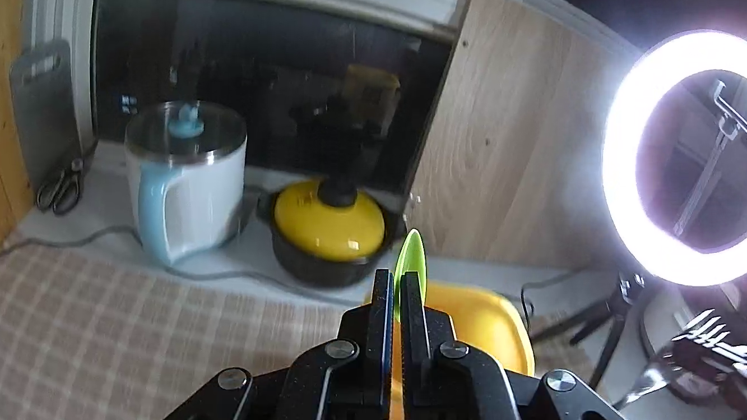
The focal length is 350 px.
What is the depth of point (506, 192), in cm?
52.3
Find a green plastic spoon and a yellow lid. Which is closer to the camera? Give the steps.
Green plastic spoon: pixel (413, 260), depth ~ 13.7 cm
Yellow lid: pixel (338, 225), depth ~ 39.9 cm
Compare the depths: 13.7 < 39.9
Closer: green plastic spoon
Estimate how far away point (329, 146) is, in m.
0.572
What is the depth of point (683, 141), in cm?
61.1
